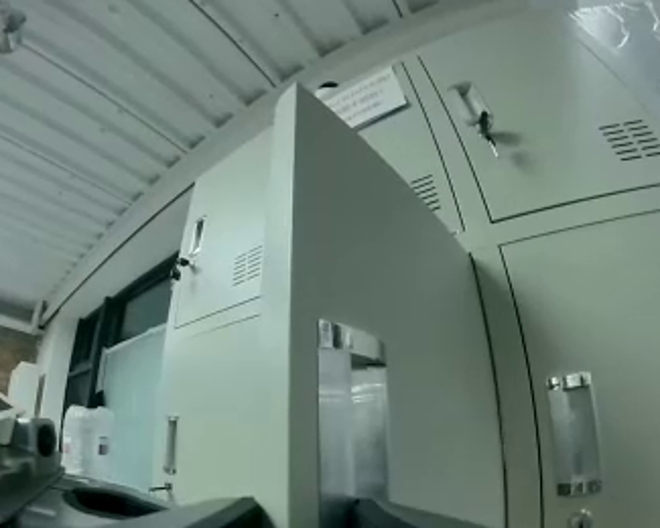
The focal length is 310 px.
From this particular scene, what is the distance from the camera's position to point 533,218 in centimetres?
31.2

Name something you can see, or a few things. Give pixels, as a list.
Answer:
- door (364,285)
- chrome handle (350,405)

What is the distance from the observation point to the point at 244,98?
1.66 meters

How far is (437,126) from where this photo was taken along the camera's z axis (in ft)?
1.45

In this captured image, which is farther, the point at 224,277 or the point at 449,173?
the point at 224,277

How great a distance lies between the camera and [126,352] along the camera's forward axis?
2.27 metres

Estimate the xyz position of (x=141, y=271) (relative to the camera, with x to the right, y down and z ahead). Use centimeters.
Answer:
(-168.9, -0.8, 251.2)

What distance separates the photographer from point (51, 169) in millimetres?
1743

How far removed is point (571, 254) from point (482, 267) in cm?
9.2

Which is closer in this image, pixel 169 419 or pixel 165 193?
pixel 169 419

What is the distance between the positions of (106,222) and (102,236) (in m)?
0.23

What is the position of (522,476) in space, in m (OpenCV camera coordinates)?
(0.175, 0.172, 0.200)

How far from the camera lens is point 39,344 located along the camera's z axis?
3.17m

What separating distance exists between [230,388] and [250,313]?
12.1cm

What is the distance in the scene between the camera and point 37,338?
10.489 ft

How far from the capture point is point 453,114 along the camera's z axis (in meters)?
0.44

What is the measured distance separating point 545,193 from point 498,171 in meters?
0.06

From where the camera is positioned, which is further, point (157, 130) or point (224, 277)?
point (157, 130)
